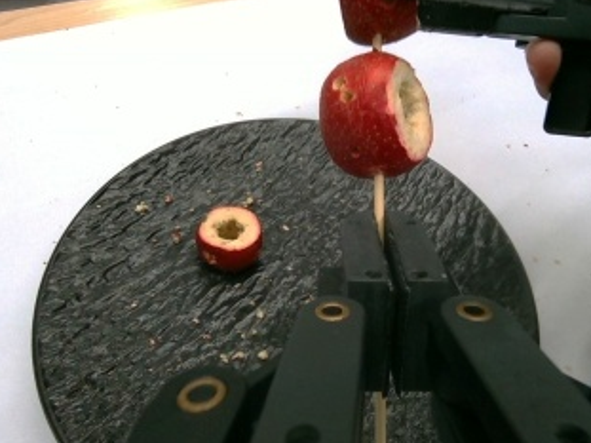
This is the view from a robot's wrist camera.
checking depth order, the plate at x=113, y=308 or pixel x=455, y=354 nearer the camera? pixel x=455, y=354
